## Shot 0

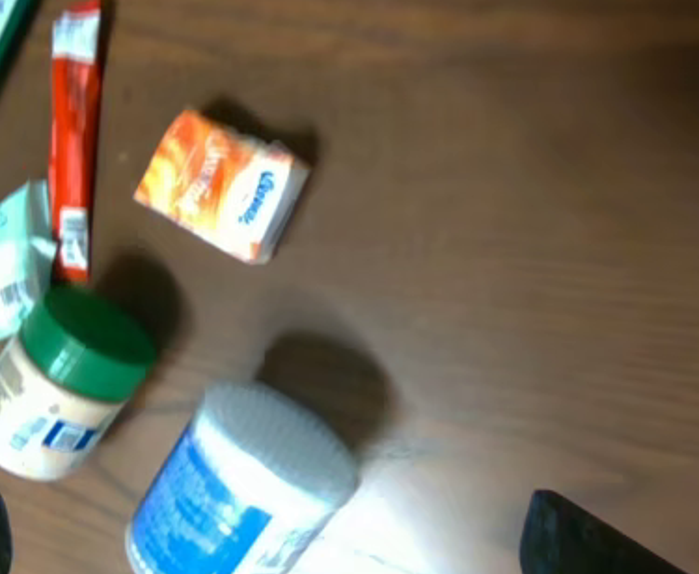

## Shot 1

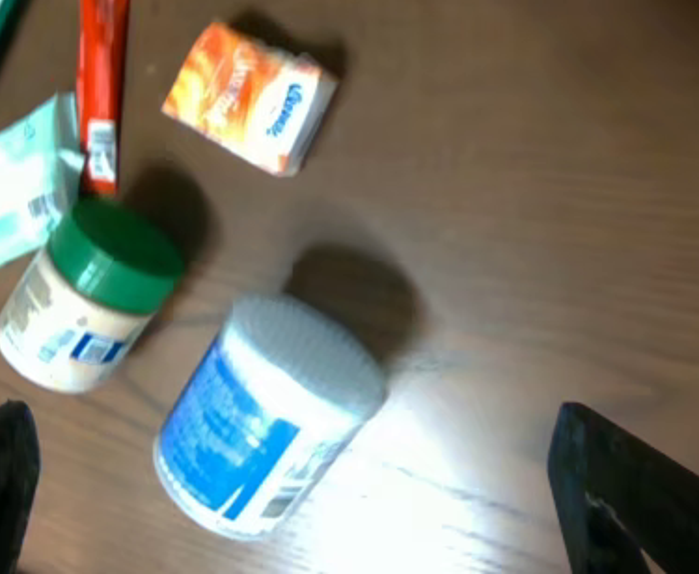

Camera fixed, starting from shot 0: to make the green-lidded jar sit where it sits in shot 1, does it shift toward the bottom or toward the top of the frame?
Toward the top.
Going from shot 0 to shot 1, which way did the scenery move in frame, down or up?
Up.
